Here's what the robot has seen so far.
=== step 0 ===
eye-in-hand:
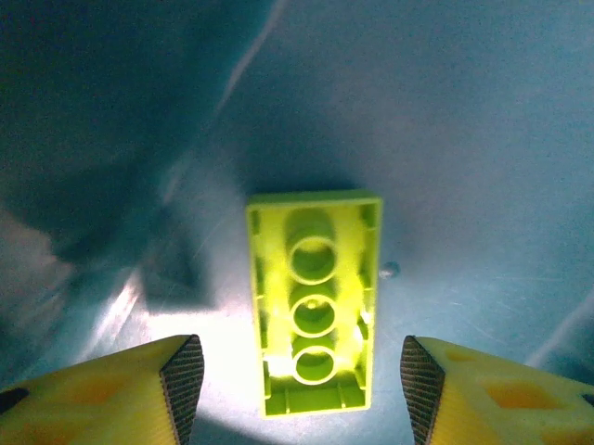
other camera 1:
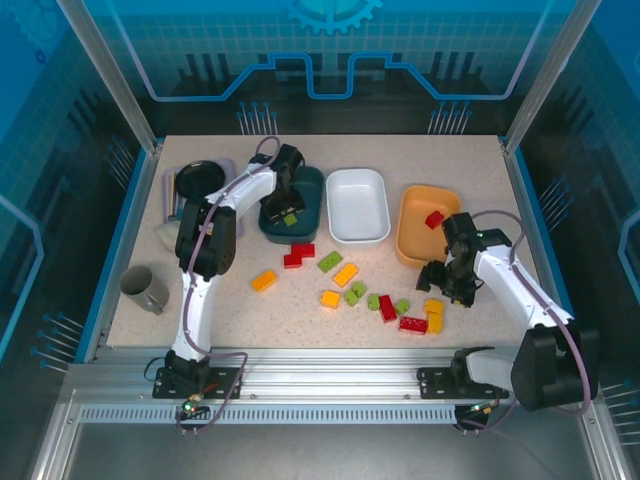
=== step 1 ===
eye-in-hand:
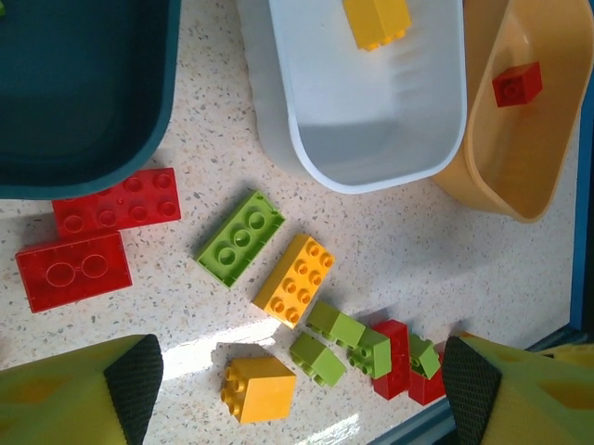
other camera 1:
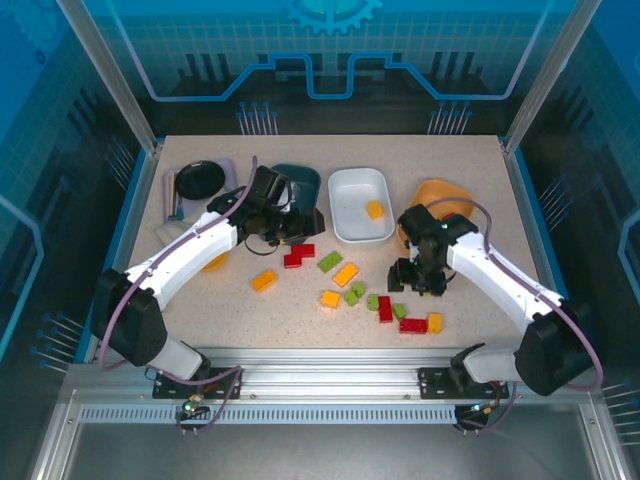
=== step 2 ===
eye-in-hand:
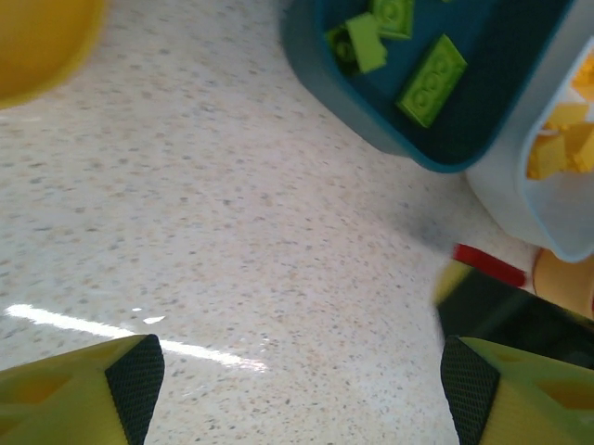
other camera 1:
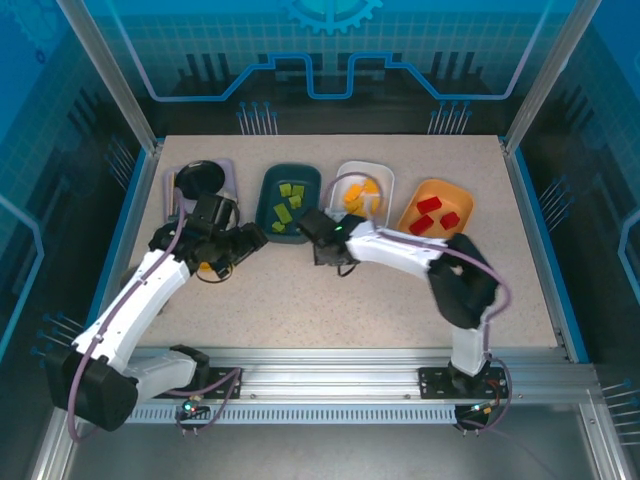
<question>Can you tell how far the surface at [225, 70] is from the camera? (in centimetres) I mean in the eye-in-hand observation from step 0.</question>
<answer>8.4 cm.</answer>
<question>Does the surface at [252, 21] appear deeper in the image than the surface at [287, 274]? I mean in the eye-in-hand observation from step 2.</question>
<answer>No.</answer>
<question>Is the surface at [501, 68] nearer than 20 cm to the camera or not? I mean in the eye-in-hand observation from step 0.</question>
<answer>Yes.</answer>
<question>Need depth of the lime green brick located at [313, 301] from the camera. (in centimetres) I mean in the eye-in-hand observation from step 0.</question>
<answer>9.7 cm.</answer>
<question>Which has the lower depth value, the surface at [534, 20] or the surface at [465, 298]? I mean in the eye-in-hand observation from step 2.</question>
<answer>The surface at [465, 298].</answer>
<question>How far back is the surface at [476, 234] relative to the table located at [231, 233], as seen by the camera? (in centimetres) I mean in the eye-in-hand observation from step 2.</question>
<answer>11.0 cm.</answer>
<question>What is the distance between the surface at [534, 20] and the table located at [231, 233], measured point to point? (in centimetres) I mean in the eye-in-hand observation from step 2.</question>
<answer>27.0 cm.</answer>
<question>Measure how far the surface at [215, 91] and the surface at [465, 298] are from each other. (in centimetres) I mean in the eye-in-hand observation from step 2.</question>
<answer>20.4 cm.</answer>
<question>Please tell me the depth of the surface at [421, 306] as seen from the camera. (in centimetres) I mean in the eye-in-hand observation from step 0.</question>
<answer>11.0 cm.</answer>
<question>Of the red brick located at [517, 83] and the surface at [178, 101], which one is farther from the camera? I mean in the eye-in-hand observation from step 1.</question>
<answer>The red brick located at [517, 83].</answer>
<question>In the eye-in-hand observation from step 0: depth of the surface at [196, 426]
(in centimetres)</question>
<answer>11.7 cm.</answer>
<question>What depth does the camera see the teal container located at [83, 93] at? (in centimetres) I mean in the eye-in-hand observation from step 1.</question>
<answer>19.8 cm.</answer>
